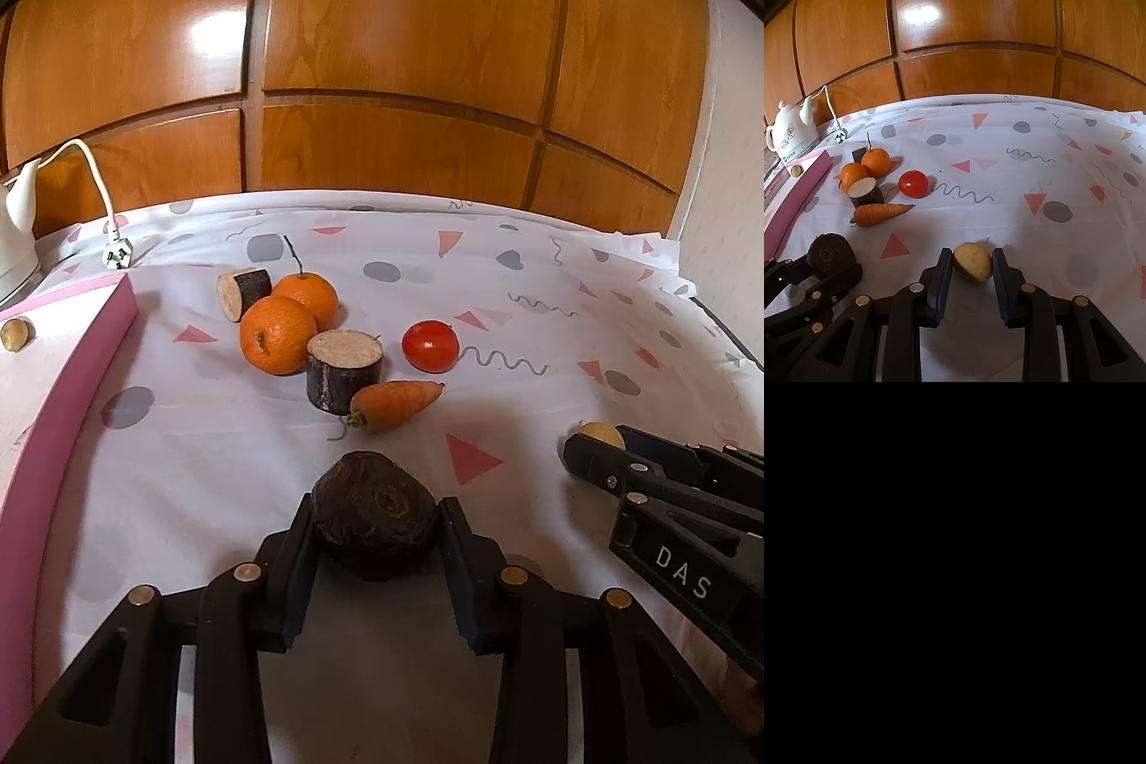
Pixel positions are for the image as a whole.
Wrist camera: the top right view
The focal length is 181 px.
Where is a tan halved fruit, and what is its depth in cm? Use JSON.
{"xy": [972, 261], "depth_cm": 10.9}
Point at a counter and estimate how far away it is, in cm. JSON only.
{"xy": [1034, 235], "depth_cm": 14.3}
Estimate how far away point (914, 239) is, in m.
0.145
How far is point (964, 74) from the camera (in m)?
0.340
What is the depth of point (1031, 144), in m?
0.247
